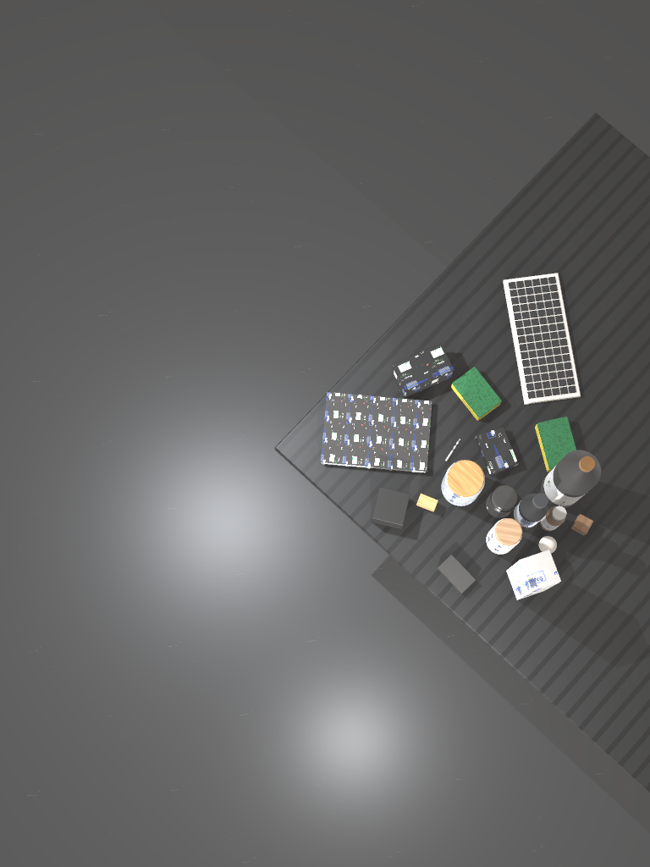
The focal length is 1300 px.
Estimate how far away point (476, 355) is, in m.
3.03
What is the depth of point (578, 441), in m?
2.99
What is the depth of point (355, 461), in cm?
295.0
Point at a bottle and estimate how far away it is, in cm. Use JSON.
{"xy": [571, 478], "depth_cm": 270.8}
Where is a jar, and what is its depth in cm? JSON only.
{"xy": [502, 501], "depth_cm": 285.0}
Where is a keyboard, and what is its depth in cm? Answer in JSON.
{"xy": [541, 339], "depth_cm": 302.0}
